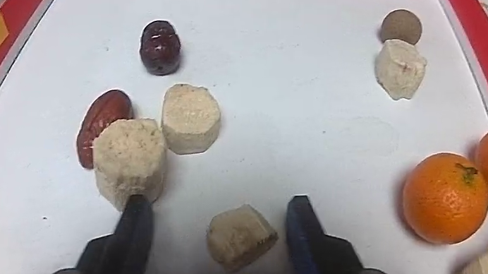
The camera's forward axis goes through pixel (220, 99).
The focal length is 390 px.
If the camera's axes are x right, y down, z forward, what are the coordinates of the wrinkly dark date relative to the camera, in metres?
(-0.025, -0.025, 0.165)

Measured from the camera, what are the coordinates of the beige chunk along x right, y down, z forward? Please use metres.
(0.007, 0.040, 0.111)

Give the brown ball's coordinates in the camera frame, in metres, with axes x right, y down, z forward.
(0.097, -0.042, 0.189)

